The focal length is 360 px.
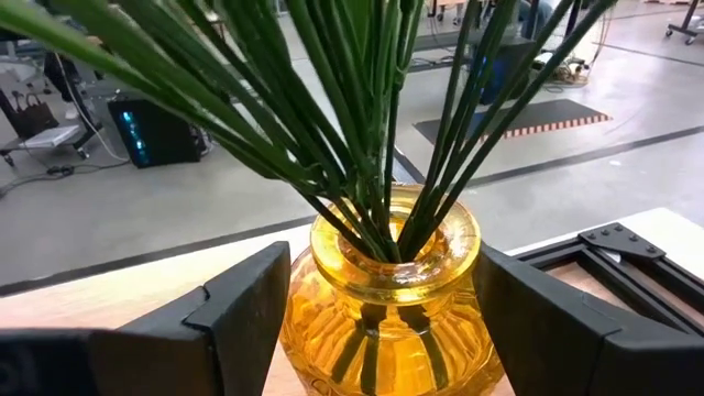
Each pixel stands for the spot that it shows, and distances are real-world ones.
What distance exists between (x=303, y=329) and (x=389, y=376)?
0.096 feet

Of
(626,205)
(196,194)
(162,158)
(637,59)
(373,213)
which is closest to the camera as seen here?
(373,213)

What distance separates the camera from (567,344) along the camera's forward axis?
0.219ft

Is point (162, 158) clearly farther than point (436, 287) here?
Yes

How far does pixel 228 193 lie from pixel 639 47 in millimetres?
4610

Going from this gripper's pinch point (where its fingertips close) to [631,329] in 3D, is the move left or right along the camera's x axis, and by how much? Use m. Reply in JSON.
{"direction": "right", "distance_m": 0.037}

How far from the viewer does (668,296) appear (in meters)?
0.360

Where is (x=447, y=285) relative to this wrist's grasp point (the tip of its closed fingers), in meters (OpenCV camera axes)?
(0.014, 0.003, -0.016)

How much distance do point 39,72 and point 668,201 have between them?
4.519m

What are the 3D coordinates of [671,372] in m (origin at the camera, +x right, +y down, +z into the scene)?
(0.042, 0.023, 0.047)

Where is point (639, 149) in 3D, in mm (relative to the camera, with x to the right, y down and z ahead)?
(1928, -349, 2382)

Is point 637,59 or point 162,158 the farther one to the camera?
point 637,59

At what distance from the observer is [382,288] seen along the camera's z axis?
0.304ft

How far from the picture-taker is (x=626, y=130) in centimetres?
260.7

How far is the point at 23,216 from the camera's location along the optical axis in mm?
2170

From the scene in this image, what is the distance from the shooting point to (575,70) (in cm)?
356.6

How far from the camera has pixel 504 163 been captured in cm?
235.3

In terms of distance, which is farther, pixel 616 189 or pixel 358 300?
pixel 616 189

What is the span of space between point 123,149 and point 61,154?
0.577 metres

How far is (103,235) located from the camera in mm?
1974

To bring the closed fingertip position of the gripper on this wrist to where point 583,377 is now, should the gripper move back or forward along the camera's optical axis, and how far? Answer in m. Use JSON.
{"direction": "back", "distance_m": 0.047}

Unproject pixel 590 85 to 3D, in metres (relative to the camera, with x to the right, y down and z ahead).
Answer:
(2.277, -1.116, 3.407)

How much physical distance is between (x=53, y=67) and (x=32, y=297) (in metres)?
3.480

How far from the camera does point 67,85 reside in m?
2.724

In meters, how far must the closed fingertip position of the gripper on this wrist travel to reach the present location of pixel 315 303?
0.026

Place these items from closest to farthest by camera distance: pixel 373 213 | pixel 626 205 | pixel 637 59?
1. pixel 373 213
2. pixel 626 205
3. pixel 637 59

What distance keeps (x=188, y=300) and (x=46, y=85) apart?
4.033 meters
